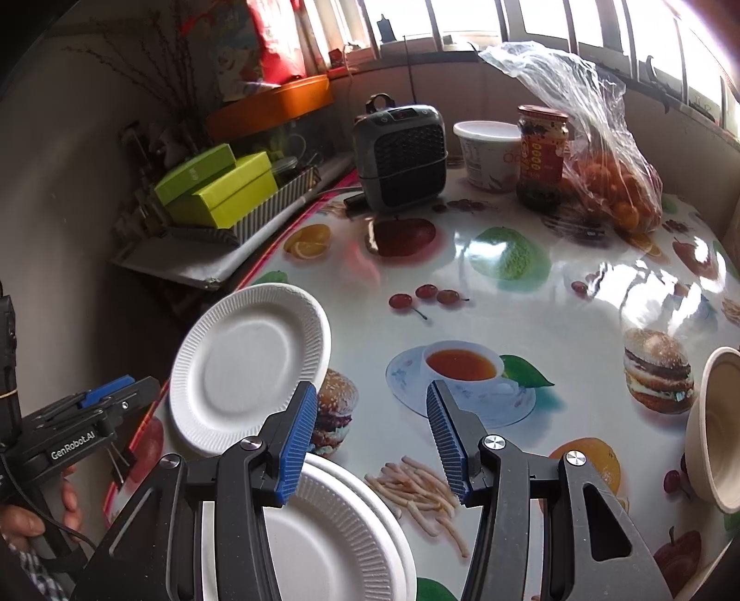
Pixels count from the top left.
Question: How far away from the viewer does the table at pixel (532,301) sit? Measure in centimetres. Digits only.
Answer: 21.9

Question: how far away is the grey fan heater at pixel (400,155) from the camera in this shot
Measure in centimetres. Digits only.
Answer: 29.0

Question: Along the viewing direction, how far away is the point at (397,148)? Measure in centimetres. Digits only.
Answer: 28.2

